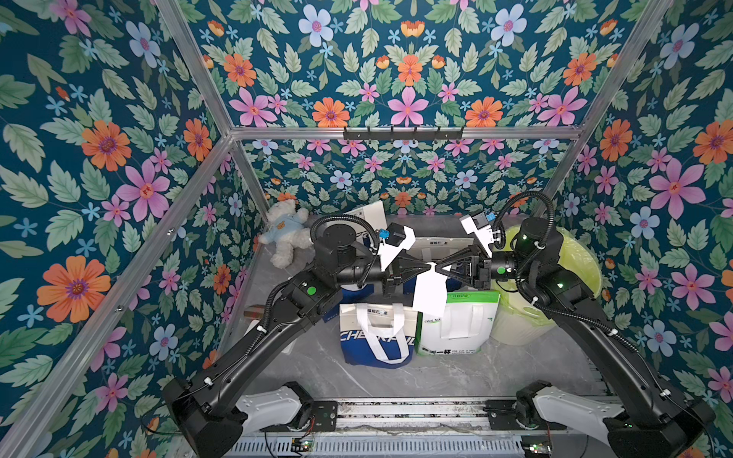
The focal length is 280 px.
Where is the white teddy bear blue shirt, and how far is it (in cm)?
(285, 228), 106.4 cm
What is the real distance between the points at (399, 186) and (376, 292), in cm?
44.2
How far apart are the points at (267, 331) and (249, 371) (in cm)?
5.9
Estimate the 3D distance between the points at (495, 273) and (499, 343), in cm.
44.7
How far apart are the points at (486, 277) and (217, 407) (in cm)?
47.5
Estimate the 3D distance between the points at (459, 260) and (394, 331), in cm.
23.1
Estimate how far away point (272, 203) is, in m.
1.217
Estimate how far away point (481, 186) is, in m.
1.150
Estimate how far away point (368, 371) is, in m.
0.832
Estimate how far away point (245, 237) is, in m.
1.101
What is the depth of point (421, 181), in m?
1.129
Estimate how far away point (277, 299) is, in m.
0.474
